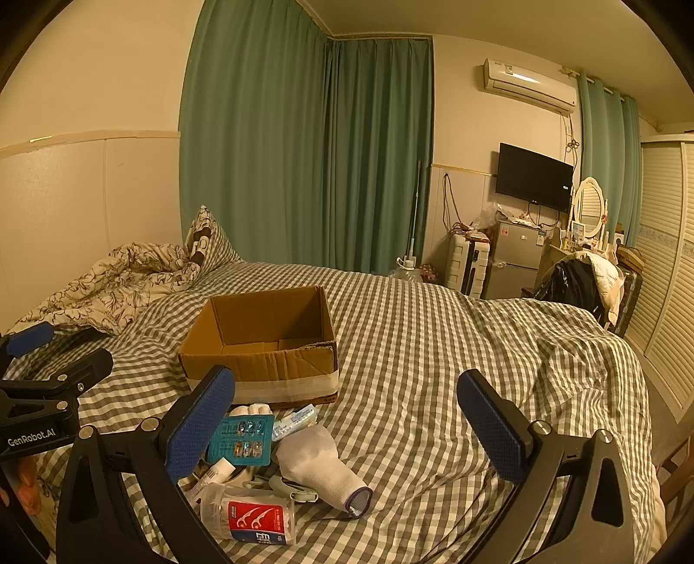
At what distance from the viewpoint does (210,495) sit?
0.562 feet

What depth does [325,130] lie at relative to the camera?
2063 millimetres

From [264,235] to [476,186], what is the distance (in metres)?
1.699

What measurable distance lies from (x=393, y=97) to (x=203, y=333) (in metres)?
2.363

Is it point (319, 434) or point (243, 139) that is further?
point (243, 139)

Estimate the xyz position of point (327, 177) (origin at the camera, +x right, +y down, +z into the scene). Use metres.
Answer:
(-0.177, -1.009, 2.224)

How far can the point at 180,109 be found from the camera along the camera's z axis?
694 millimetres

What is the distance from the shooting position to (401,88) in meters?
1.830

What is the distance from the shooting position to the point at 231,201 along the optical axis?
1.201 metres

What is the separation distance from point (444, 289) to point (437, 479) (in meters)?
0.559

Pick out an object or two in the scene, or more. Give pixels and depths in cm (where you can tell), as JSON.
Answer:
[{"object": "red label", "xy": [249, 513]}, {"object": "white sock", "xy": [319, 464], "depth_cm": 22.7}, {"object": "empty open cardboard box", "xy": [264, 342], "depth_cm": 50.7}, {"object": "small fridge", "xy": [513, 260], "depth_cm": 166.9}]

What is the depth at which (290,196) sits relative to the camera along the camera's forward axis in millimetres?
1738

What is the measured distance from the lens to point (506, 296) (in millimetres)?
1767

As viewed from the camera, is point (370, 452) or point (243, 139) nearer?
point (370, 452)

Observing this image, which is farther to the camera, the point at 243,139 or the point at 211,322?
the point at 243,139

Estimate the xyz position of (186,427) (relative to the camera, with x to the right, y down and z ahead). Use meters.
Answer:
(-0.050, 0.042, 0.064)

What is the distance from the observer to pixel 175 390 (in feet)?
1.066

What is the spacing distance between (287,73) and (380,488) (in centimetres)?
201.4
